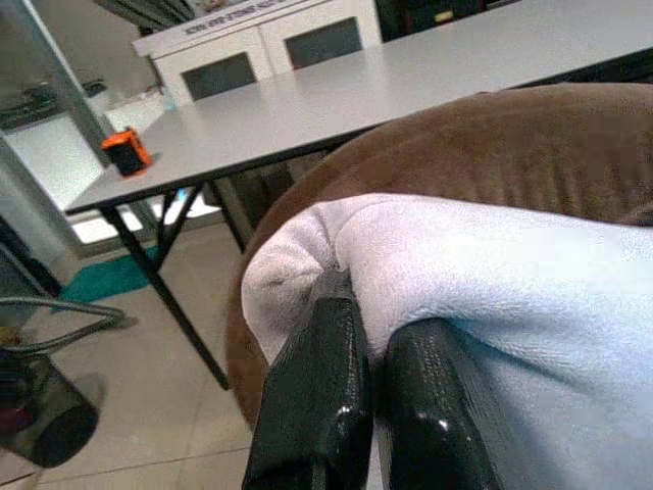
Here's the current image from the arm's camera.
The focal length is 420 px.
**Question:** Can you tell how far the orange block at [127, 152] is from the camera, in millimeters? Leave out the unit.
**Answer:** 865

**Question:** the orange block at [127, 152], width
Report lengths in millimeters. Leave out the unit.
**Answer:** 72

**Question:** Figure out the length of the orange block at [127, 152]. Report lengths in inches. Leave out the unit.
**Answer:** 4.0

